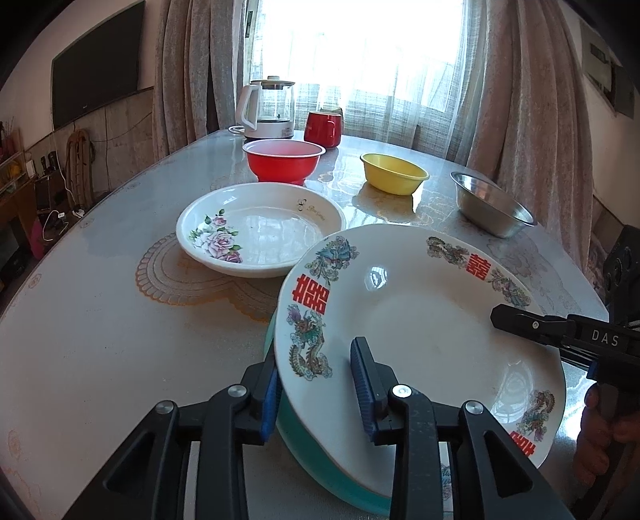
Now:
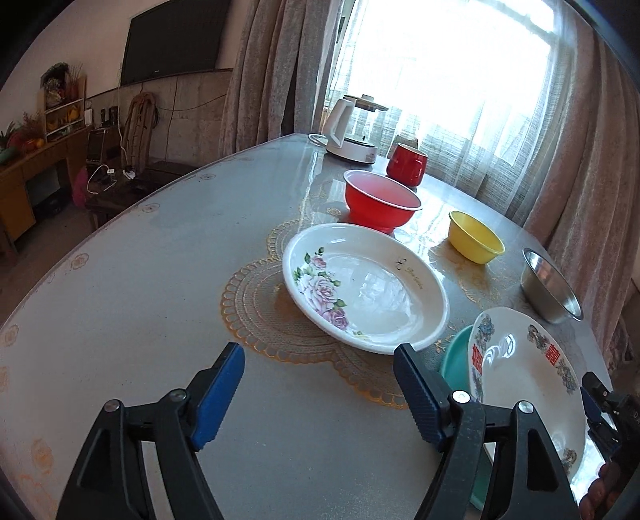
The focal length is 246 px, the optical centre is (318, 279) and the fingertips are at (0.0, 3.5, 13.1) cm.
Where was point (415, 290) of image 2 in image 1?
[318, 222]
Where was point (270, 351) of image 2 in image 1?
[172, 299]
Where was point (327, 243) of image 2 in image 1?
[222, 204]
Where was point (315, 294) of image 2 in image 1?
[212, 245]
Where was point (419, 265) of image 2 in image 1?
[321, 201]
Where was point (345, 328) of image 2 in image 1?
[239, 264]
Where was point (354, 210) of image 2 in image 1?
[260, 175]
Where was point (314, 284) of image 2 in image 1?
[212, 238]
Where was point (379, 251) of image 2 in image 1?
[277, 199]
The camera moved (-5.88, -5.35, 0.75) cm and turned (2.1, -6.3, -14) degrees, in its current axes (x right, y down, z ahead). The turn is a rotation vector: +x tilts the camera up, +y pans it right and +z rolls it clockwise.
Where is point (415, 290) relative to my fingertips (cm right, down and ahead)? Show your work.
Same point in image 1: (318, 222)
Lens distortion: too large to triangulate
Estimated depth: about 23.5 cm
Right of the camera: about 9.8 cm
Down from the camera: about 1.1 cm
Offset = (right, down, depth) - fingertips = (9.8, 1.1, 23.5) - (0.0, 3.5, 13.1) = (9.8, -2.4, 10.4) cm
Between the fingers? no
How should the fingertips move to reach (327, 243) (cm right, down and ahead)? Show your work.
Same point in image 1: (222, 204)
Lens distortion: too large to triangulate
Estimated depth: about 24.7 cm
Right of the camera = (x - centre x) * depth / focal length = (327 - 318) * 24.7 / 246 = 0.9 cm
Down from the camera = (y - centre y) * depth / focal length = (243 - 279) * 24.7 / 246 = -3.6 cm
Offset = (right, down, depth) - fingertips = (0.9, -3.6, 24.7) - (0.0, 3.5, 13.1) = (0.9, -7.1, 11.6) cm
Between the fingers? no
